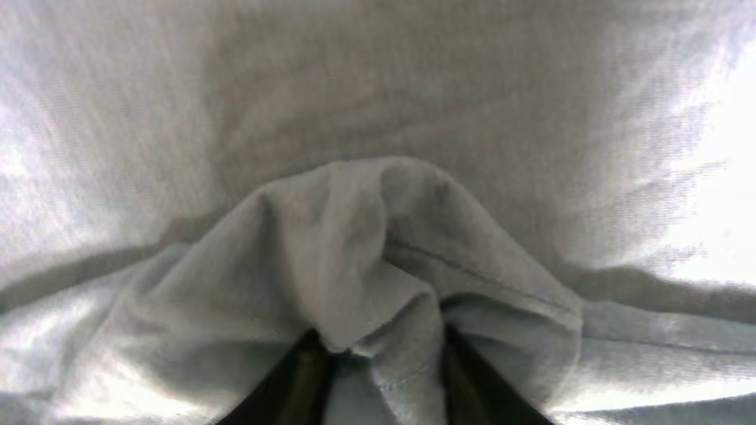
TCP correction for the cloth at pixel (360, 253): 0.003 m to the left, then 0.029 m up.
depth of the cloth at pixel (360, 253): 0.081 m.
